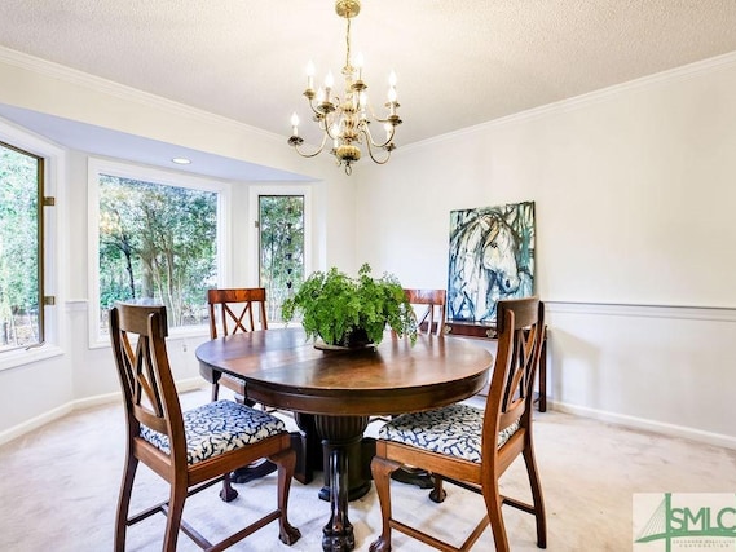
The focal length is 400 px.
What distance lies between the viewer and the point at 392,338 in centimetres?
237

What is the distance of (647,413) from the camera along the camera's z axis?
2935 millimetres

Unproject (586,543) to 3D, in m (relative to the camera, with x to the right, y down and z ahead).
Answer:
(0.92, 1.12, 1.71)

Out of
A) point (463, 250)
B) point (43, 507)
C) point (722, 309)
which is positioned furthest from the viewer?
point (463, 250)

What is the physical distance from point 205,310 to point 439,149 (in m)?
2.97

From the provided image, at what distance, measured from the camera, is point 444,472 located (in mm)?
1485

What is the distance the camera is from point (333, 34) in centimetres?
231

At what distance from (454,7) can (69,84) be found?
254 centimetres

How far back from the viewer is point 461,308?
3.85 metres

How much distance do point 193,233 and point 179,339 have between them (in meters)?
1.11

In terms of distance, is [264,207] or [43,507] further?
[264,207]

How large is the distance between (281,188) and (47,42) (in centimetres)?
241

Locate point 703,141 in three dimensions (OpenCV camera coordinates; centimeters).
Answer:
(222, -89, 272)

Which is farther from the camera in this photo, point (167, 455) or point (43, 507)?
point (43, 507)

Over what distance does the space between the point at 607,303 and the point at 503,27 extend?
2.08 m

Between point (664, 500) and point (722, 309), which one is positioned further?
point (722, 309)

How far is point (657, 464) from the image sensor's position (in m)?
2.41

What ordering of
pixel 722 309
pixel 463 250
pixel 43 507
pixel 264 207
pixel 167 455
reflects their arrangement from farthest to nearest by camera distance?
pixel 264 207, pixel 463 250, pixel 722 309, pixel 43 507, pixel 167 455

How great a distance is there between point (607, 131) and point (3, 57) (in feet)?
13.5

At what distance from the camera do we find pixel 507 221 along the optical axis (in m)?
3.58

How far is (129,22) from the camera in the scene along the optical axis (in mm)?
2188

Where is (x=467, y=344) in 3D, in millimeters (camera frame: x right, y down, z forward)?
(536, 371, 2192)

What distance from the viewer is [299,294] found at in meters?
1.90
